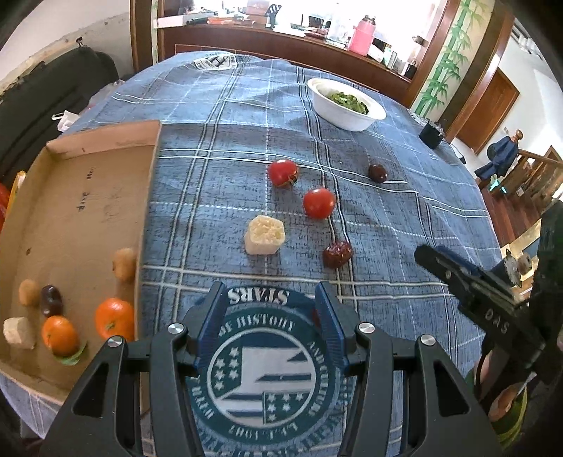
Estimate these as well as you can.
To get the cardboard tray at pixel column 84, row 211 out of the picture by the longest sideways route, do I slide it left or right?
right
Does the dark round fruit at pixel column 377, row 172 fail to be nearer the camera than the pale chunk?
yes
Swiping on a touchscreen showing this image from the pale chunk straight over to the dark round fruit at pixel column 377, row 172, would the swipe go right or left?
right
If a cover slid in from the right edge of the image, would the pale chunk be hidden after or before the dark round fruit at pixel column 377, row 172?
after
